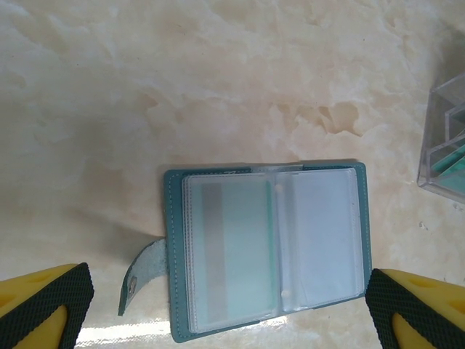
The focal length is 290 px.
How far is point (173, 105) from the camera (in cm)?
17.9
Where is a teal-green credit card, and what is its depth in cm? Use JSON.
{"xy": [240, 243], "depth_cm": 18.1}
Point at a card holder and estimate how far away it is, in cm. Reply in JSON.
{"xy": [265, 248], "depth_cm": 18.8}
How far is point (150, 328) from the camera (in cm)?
16.8
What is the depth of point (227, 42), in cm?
19.4
